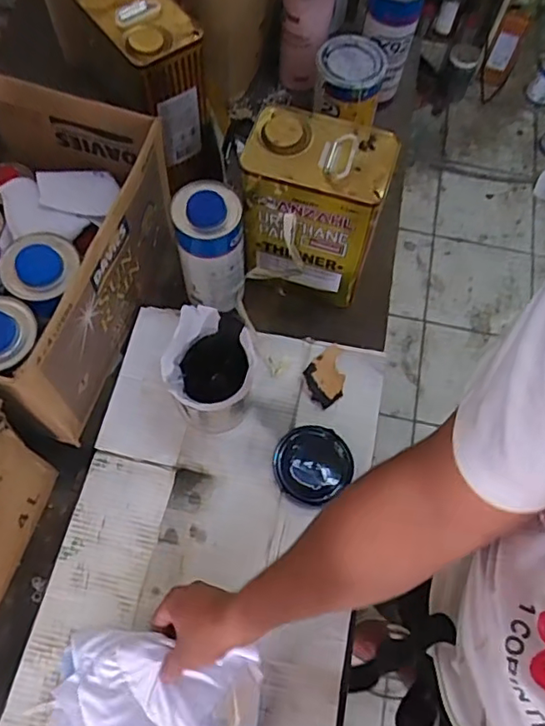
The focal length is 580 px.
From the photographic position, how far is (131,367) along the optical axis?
0.783 metres

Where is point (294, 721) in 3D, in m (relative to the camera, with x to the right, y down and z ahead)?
(0.024, 0.387, 0.622)

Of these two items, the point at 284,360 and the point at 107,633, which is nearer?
the point at 107,633

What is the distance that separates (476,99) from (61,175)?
1.779 metres

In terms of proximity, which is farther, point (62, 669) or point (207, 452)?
point (207, 452)

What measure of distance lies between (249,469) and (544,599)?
1.378 feet

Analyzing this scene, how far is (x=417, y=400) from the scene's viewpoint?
1.539 metres

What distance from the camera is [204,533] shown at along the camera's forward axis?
2.310ft

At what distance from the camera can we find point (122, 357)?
799mm

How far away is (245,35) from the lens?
90.2 cm

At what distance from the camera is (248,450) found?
2.452 feet

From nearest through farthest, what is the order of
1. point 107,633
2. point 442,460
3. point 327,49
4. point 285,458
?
point 442,460 → point 107,633 → point 285,458 → point 327,49

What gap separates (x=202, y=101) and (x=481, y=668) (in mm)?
734

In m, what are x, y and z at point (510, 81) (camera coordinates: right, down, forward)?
(0.882, -1.046, 2.141)

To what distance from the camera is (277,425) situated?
30.02 inches

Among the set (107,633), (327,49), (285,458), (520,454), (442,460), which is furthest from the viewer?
(327,49)

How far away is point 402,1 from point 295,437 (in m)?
0.668

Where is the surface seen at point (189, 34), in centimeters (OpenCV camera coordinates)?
(-10.0, -39.7, 69.7)

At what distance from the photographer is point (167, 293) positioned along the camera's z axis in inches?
33.70

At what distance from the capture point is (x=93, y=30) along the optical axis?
713mm

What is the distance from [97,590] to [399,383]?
3.458ft

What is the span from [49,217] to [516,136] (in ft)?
5.816

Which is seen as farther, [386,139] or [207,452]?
[207,452]
